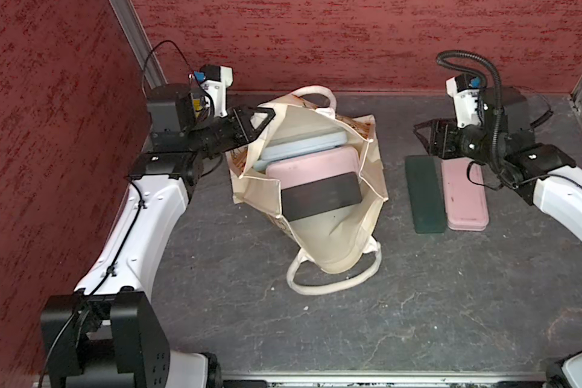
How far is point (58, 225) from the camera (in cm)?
83.3
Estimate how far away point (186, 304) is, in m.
0.868
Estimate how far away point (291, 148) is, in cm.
96.0
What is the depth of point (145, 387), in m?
0.427
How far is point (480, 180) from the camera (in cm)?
102.6
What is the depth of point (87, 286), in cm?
43.7
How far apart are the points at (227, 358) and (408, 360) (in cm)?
33.5
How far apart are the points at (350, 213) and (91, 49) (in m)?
0.657
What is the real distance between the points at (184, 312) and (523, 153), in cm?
69.6
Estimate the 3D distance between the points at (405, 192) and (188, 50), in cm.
67.9
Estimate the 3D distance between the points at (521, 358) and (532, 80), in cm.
72.7
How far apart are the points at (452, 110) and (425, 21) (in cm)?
40.6
